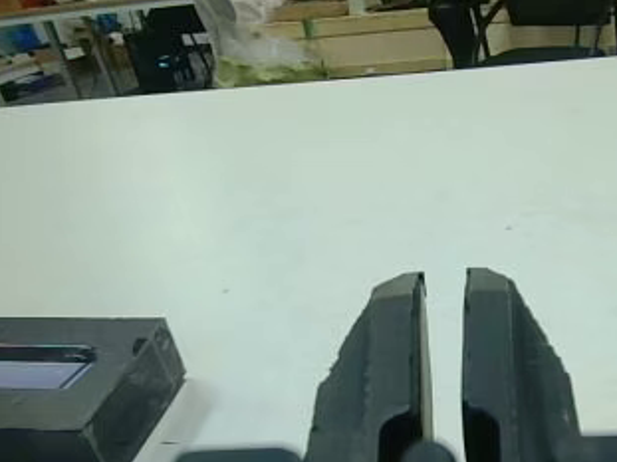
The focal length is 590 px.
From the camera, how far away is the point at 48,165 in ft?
1.84

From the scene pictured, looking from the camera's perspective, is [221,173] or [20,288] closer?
[20,288]

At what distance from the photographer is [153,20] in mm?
3943

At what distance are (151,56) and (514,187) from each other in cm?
393.1

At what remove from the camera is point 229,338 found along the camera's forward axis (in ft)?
0.83

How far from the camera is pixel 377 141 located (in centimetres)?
46.7

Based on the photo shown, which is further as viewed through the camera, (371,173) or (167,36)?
(167,36)

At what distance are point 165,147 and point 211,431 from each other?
15.38 inches

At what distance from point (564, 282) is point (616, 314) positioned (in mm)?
31

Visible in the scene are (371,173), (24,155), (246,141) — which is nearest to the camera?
(371,173)

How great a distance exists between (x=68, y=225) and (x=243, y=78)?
2.34 metres

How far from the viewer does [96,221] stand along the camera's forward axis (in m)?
0.42

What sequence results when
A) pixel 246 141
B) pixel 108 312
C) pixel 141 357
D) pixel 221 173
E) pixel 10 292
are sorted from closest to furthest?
pixel 141 357 < pixel 108 312 < pixel 10 292 < pixel 221 173 < pixel 246 141

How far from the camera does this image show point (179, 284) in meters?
0.31

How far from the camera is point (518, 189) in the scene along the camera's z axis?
33.5cm

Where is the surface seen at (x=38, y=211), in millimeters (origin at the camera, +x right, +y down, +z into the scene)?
(-179, -11, 459)

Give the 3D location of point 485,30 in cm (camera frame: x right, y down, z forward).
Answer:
(69.4, -79.5, 235.8)

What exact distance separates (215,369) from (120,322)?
3.7cm

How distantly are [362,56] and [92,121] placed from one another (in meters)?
2.23

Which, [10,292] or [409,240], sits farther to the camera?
[10,292]

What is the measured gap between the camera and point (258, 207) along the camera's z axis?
38.6cm

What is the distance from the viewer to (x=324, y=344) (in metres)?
0.23

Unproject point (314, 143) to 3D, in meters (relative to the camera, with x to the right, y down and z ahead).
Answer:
(0.006, -0.068, 0.490)
